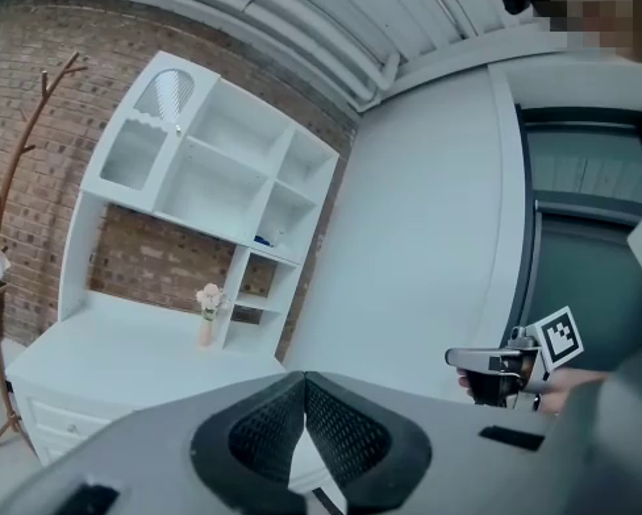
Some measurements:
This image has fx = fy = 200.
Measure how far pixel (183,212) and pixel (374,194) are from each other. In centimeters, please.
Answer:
Roughly 108.3 cm
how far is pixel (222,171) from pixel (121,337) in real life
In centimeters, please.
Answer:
Roughly 86.9 cm
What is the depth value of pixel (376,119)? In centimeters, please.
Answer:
Roughly 143.3 cm
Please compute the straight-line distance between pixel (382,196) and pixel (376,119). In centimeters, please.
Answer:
Roughly 79.4 cm
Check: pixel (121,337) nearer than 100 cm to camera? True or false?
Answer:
True
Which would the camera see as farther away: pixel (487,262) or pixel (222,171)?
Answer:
Pixel (222,171)
